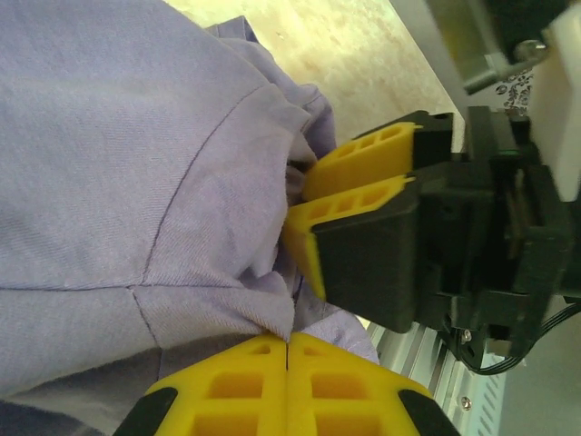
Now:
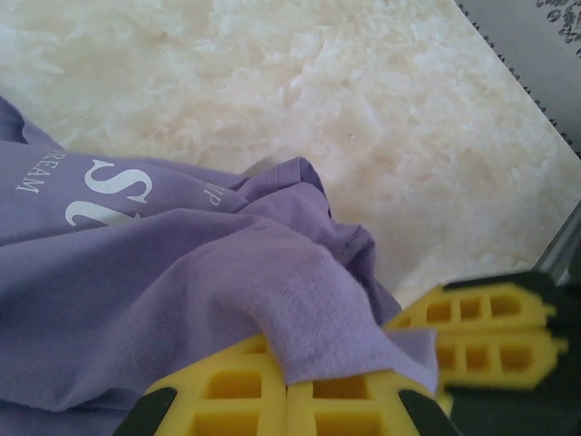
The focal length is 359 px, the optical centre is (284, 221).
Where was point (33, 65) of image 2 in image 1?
out of view
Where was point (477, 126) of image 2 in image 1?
[387, 62]
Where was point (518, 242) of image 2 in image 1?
hidden
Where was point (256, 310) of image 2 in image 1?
moved
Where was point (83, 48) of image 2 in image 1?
out of view
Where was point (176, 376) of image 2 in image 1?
on the gripper
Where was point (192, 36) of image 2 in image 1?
out of view
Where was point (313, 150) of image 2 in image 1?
hidden
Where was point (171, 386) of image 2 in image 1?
on the gripper
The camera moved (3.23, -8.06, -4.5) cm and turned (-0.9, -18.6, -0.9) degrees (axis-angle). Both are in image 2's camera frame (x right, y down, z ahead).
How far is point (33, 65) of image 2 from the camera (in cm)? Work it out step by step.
In image 1: out of view, so can't triangulate
Depth by eye ≈ 24.1 cm
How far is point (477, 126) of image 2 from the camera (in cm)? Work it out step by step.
In image 1: (387, 62)
Lens distortion: small
With the camera's turn undone = (387, 62) rotated by (0.9, 18.6, 0.9) degrees = (537, 30)
Disparity in y = 30 - 126 = -96 px
Pixels from centre = 30 - 221 = -191 px
Depth = (focal length * move down - pixels from centre * move ahead) / disparity = (359 * (-8.06) - (-191) * (-4.5)) / (-96) = (-2893.54 - 859.5) / (-96) = -3753.04 / (-96) = 39.1 cm
